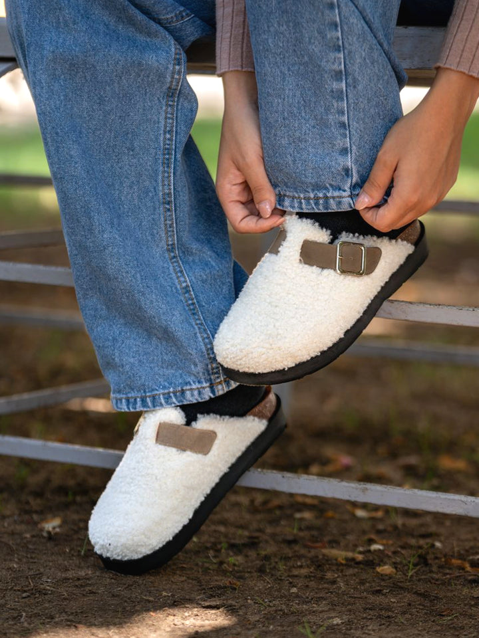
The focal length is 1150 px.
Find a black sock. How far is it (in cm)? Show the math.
Location: (347, 224)
Opposite edges: (295, 213), (400, 233)
Size in pixels = sqrt((400 - 295)**2 + (233 - 213)**2) = 107 px
Real size ~ 9.6 cm
Depth = focal length * real size / size in pixels = 1150 * 9.6 / 107 = 103.2 cm
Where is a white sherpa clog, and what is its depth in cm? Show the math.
Location: (312, 299)
Opposite edges: (222, 365), (420, 223)
Size in pixels = sqrt((420 - 222)**2 + (365 - 223)**2) = 244 px
Real size ~ 21.8 cm
Depth = focal length * real size / size in pixels = 1150 * 21.8 / 244 = 102.7 cm
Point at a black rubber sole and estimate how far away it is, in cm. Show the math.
Location: (348, 333)
Opposite edges: (245, 383), (426, 258)
Size in pixels = sqrt((426 - 245)**2 + (383 - 258)**2) = 220 px
Real size ~ 20.1 cm
Depth = focal length * real size / size in pixels = 1150 * 20.1 / 220 = 105.1 cm
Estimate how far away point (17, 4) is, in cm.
106.1
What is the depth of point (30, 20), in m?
1.049
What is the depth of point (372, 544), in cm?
124.1
